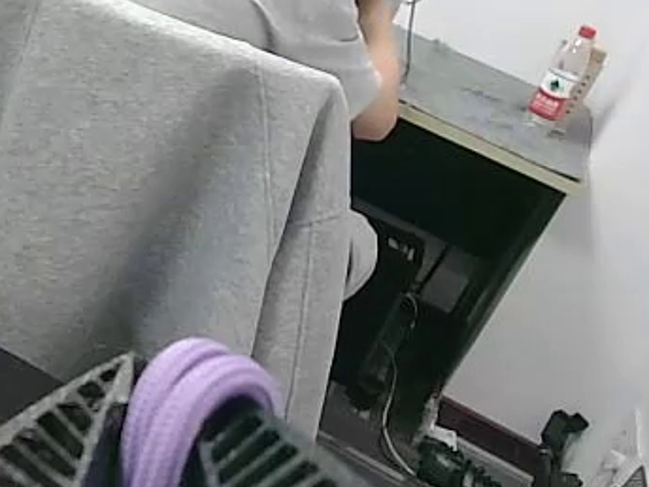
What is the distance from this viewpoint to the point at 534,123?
1.919m

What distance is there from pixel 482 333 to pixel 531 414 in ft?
0.748

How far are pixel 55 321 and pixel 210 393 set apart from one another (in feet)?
2.446

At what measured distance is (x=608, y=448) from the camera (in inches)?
71.74

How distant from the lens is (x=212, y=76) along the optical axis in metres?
0.716

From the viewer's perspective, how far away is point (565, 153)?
1827mm

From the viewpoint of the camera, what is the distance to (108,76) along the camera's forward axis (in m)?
0.720

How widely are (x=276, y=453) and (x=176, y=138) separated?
65.8 centimetres

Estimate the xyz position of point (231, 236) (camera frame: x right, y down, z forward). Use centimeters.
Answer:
(-8.6, -0.6, 78.6)

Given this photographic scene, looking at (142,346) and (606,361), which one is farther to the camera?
(606,361)

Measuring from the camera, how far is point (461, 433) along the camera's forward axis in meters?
2.114

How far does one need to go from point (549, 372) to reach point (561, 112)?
595 millimetres

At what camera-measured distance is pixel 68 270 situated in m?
0.794

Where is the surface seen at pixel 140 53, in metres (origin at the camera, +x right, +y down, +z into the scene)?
(-0.155, -0.161, 0.710)

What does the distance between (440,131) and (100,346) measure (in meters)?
1.035

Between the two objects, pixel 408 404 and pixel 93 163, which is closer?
pixel 93 163

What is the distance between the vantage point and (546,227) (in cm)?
195.2

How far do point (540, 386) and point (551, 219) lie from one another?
0.406 m

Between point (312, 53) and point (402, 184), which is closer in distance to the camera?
point (312, 53)

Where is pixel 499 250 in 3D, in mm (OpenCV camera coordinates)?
(400, 15, 2062)

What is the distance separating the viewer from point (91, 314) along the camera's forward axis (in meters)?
0.826
